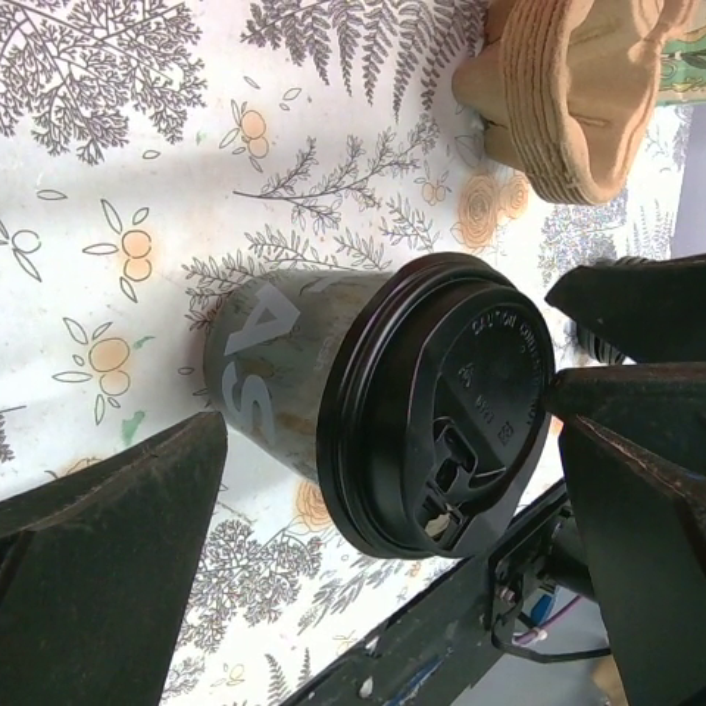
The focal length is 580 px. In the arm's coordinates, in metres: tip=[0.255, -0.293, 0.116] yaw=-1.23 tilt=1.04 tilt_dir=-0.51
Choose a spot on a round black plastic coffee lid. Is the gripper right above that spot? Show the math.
Round black plastic coffee lid: pixel (434, 419)
Spot straight below the gripper: (295, 397)
Offset right in the picture: about 0.010 m
Offset up in the picture: about 0.001 m
Picture right, in the arm's axes = (cos(yaw), sin(yaw)) = (cos(-1.23), sin(-1.23)) = (0.334, -0.942)
Picture up, in the arm's axes = (-sin(yaw), cos(yaw)) = (0.942, 0.334)
Move = offset right * picture right + offset up * picture up = 0.010 * (0.334, -0.942) + 0.001 * (0.942, 0.334) = (0.004, -0.009) m
Target = tip + move = (0.255, -0.293) + (0.004, -0.009) = (0.259, -0.302) m
Distance to move = sqrt(0.004^2 + (-0.009)^2) = 0.010 m
Lined up (within 0.02 m)? 0.010 < 0.02, so yes
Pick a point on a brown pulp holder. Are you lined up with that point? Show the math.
Brown pulp holder: pixel (562, 81)
Spot straight below the gripper: (295, 397)
Offset right in the picture: about 0.131 m
Offset up in the picture: about 0.102 m
Picture right, in the arm's axes = (cos(yaw), sin(yaw)) = (cos(-1.23), sin(-1.23)) = (0.334, -0.942)
Picture up, in the arm's axes = (-sin(yaw), cos(yaw)) = (0.942, 0.334)
Move = offset right * picture right + offset up * picture up = 0.131 * (0.334, -0.942) + 0.102 * (0.942, 0.334) = (0.140, -0.089) m
Target = tip + move = (0.255, -0.293) + (0.140, -0.089) = (0.395, -0.382) m
Distance to move = sqrt(0.140^2 + (-0.089)^2) = 0.166 m
Lined up (within 0.02 m)? 0.166 >= 0.02, so no
